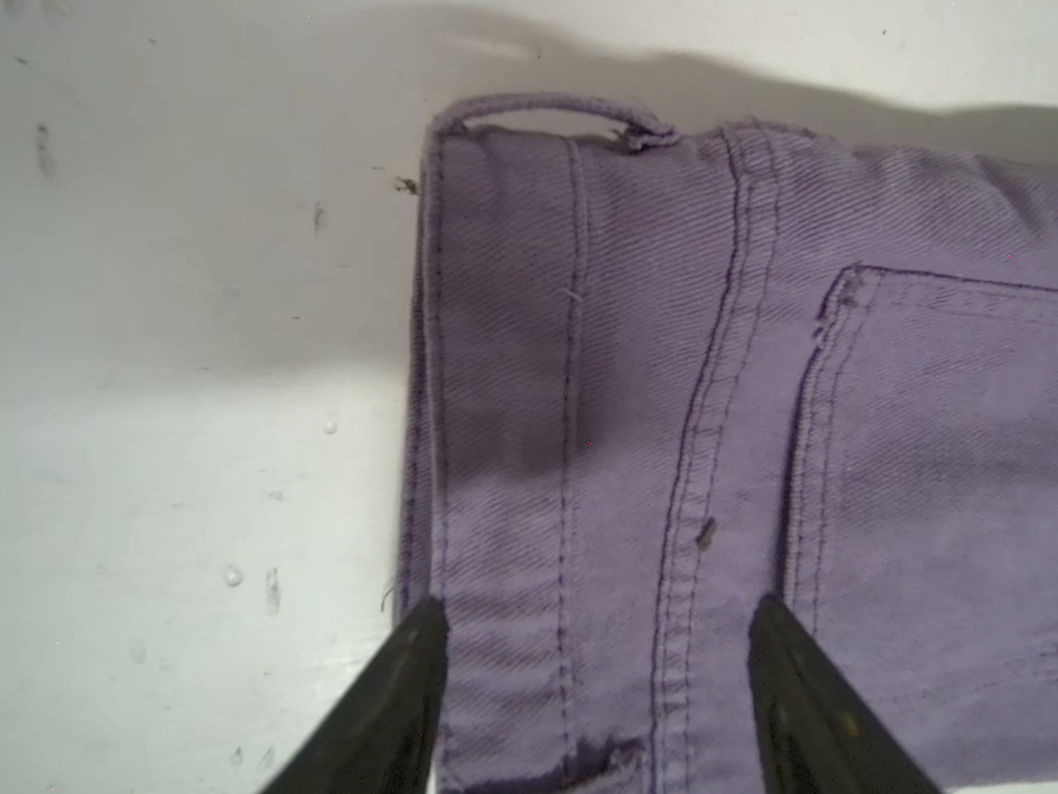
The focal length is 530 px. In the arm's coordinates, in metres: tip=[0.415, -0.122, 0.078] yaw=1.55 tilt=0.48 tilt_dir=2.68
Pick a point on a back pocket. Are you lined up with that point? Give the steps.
Back pocket: at (976, 471)
Spot straight below the gripper: (567, 545)
Gap right in the image ≈ 0.112 m
Gap up in the image ≈ 0.009 m
Image right, in the arm's axes = (cos(yaw), sin(yaw)) = (cos(1.55), sin(1.55)) = (0.021, 1.000)
Image up, in the arm's axes = (-sin(yaw), cos(yaw)) = (-1.000, 0.021)
Move = gap right * image right + gap up * image up = 0.112 * (0.021, 1.000) + 0.009 * (-1.000, 0.021) = (-0.007, 0.112) m
New position = tip + move = (0.415, -0.122) + (-0.007, 0.112) = (0.408, -0.010) m
Length of the move = sqrt((-0.007)^2 + 0.112^2) = 0.112 m
Lined up (within 0.02 m)? 0.112 >= 0.02, so no
